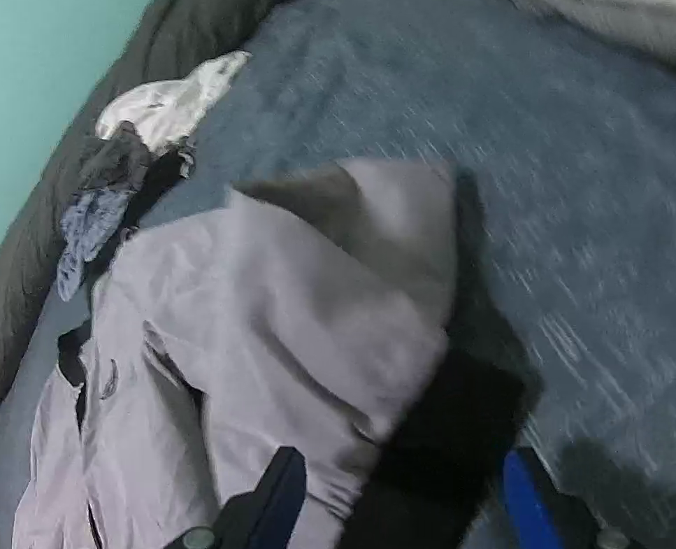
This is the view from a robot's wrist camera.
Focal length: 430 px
**Question:** distance from camera to pixel (579, 542) in cm? No need to be exact.
**Answer:** Around 6 cm.

**Question:** Report the depth value at pixel (423, 280). (Unit: cm) No need to be exact.
**Answer:** Maybe 18 cm.

**Question:** Estimate the depth separation of pixel (140, 138) relative to pixel (186, 264). (Unit: cm) No need to be exact.
**Answer:** About 38 cm further away.

**Question:** What's the z-distance of pixel (549, 136) from the camera in cm? No need to be exact.
**Answer:** Approximately 19 cm.

**Question:** Tell me if pixel (475, 0) is beyond 22 cm from the camera. True or false?
**Answer:** true

**Question:** How far is pixel (253, 28) from me, looking through this camera in cm? No need to be exact.
**Answer:** The depth is 74 cm.

